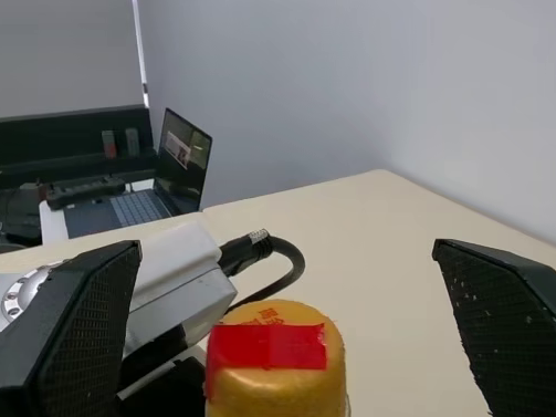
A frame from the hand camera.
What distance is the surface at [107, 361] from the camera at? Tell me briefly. Approximately 7.7 centimeters.
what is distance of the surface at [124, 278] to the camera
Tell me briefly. It's roughly 8.8 centimeters from the lens.
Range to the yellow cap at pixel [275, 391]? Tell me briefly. 7.7 centimeters from the camera.
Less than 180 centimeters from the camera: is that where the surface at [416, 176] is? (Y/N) Y
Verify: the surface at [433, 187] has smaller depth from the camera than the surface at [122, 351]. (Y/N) N
